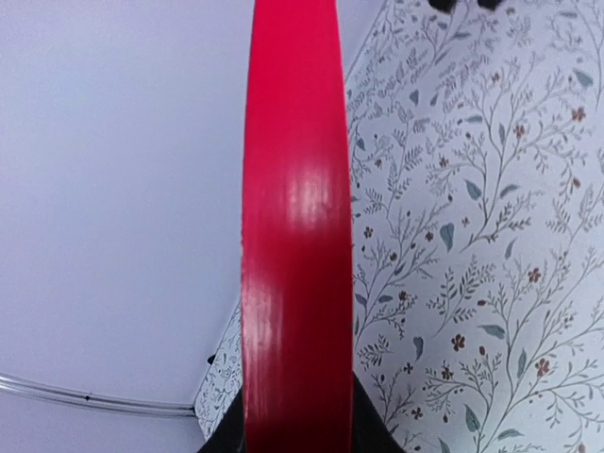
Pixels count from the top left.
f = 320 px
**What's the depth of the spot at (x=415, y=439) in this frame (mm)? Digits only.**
284

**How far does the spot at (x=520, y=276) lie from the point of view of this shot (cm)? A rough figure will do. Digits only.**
26

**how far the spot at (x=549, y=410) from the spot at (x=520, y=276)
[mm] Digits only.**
134

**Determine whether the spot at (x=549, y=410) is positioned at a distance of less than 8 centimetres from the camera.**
no

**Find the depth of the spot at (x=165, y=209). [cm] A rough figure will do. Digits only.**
56

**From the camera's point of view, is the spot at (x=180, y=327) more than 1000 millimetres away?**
no

